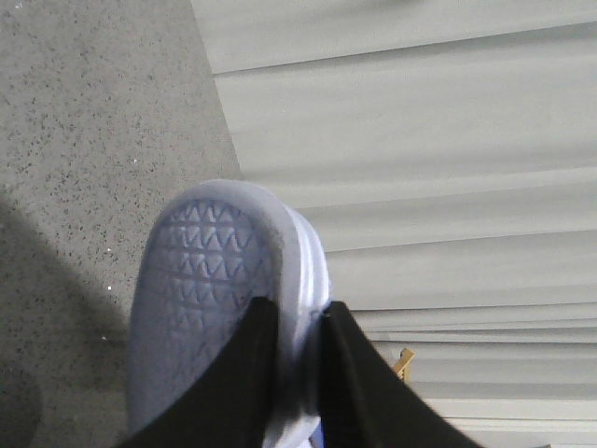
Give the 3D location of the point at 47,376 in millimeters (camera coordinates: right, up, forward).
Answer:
(-141, -96, 261)

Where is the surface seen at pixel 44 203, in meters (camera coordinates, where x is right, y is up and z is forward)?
(-0.145, 0.001, 0.264)

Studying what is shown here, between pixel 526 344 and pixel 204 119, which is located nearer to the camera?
pixel 204 119

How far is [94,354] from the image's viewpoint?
12.06 inches

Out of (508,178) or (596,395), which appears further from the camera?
(596,395)

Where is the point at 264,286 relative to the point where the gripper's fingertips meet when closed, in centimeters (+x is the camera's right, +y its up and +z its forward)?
(-0.9, 1.1, 0.8)

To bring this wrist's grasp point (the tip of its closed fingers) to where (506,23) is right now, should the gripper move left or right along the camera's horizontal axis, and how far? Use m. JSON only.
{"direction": "right", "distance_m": 0.228}

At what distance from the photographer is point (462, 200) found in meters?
0.724

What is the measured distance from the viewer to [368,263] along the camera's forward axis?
2.823 ft

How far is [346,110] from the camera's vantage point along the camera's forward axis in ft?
1.970

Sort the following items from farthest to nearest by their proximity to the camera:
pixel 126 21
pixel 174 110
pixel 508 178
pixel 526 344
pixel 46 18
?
pixel 526 344, pixel 508 178, pixel 174 110, pixel 126 21, pixel 46 18

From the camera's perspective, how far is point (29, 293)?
0.250 meters

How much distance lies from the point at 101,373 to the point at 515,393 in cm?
118.4

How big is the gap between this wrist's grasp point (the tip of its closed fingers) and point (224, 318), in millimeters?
24

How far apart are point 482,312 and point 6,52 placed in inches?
36.82

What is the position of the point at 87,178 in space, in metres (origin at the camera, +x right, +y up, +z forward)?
(-0.139, 0.017, 0.304)

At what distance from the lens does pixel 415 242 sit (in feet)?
2.559

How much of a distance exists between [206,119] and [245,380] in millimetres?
486

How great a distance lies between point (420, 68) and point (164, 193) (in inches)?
13.16

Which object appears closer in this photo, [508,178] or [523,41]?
[523,41]

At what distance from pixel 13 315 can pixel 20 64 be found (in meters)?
0.132

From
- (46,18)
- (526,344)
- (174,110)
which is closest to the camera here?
(46,18)

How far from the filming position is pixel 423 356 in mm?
1103

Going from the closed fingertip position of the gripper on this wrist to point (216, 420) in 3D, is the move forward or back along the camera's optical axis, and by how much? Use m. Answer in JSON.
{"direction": "back", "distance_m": 0.050}

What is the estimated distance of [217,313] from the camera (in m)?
0.130

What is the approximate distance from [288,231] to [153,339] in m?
0.057

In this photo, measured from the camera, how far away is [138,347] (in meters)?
0.142
